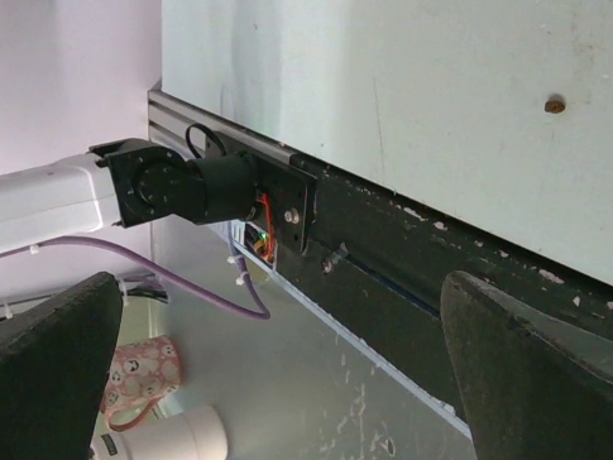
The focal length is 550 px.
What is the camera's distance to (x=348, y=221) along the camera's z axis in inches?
16.71

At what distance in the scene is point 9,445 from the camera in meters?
0.089

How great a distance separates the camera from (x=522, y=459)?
0.103 metres

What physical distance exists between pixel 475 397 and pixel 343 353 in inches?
13.31

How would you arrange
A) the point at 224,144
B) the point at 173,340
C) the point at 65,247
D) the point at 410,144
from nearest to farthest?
the point at 410,144
the point at 224,144
the point at 65,247
the point at 173,340

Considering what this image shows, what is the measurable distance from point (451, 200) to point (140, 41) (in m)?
0.550

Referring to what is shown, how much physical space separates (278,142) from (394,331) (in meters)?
0.205

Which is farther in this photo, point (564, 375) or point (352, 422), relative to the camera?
point (352, 422)

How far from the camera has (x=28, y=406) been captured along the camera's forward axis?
0.095 m

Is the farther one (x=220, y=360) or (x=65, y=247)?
(x=65, y=247)

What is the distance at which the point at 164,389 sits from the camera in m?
0.793

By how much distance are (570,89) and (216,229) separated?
43.8cm

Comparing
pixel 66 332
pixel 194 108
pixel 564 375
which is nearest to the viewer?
pixel 564 375

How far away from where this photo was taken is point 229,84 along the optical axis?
0.556 metres

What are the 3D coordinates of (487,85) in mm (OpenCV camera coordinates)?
(101, -81, 308)

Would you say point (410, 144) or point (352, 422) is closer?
point (410, 144)

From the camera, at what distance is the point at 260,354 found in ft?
1.918

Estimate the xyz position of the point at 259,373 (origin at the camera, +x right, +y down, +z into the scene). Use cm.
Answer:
(-5.1, 15.6, 59.5)

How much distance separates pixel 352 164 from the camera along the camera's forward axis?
1.359ft

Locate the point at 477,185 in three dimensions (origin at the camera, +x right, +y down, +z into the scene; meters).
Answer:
(0.100, -0.026, 0.324)

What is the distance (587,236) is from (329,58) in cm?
23.2

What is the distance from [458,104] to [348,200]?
0.402 ft

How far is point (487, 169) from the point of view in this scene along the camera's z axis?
31.7 cm
